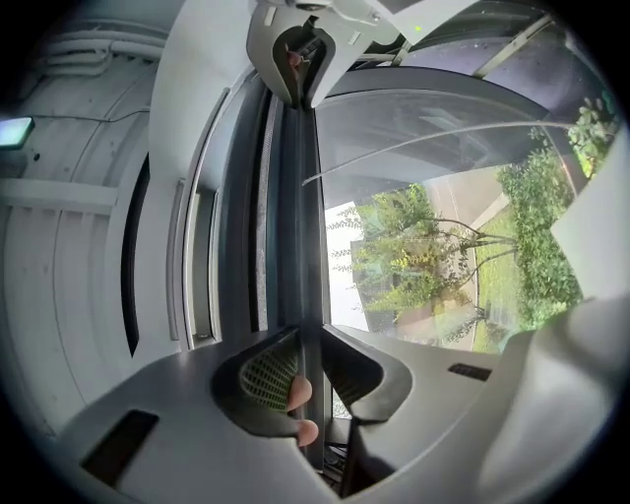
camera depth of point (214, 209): 0.684 m
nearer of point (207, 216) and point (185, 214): point (185, 214)
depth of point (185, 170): 0.510 m
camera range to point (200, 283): 0.617 m
